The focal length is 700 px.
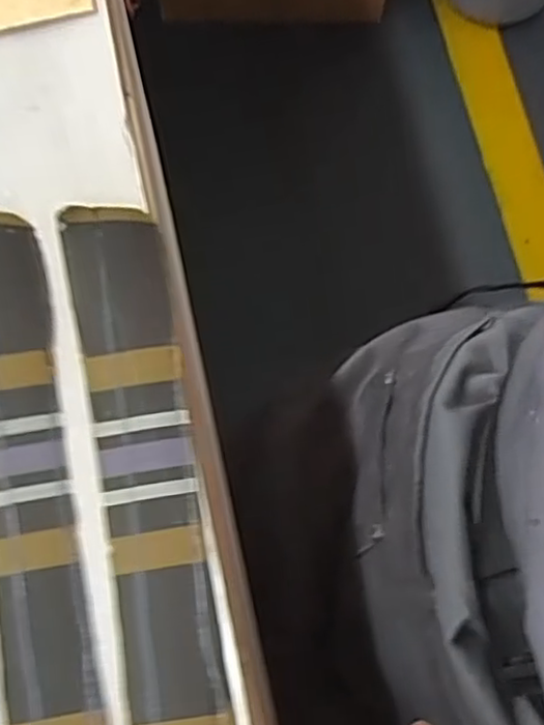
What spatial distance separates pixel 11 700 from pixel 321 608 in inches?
8.86

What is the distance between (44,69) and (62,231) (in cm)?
8.0

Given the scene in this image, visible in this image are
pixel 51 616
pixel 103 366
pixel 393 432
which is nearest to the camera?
pixel 51 616

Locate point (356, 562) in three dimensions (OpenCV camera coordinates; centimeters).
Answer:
(4.6, 11.1, 36.6)

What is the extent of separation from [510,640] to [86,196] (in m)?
0.26

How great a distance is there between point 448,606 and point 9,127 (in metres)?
0.27

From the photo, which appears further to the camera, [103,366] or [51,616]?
[103,366]

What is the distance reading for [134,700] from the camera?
0.22 m

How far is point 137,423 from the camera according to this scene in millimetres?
261

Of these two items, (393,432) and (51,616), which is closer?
(51,616)

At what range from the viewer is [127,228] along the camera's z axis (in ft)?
0.96

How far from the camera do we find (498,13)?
1272 millimetres

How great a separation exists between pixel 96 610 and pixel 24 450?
0.07 metres

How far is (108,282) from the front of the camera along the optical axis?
0.929ft

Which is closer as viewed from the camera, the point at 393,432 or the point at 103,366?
the point at 103,366

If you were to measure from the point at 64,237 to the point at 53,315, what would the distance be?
0.03 m

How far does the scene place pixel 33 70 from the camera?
0.33 metres

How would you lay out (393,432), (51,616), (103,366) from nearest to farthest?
(51,616) < (103,366) < (393,432)

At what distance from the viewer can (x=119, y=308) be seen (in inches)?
10.99

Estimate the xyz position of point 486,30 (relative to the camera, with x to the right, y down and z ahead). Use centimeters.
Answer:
(34.1, -50.0, 127.6)

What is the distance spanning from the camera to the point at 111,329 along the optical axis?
10.83 inches

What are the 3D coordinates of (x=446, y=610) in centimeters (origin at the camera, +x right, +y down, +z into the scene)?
(7.6, 10.8, 28.5)

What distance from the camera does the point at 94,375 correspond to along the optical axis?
0.882 ft
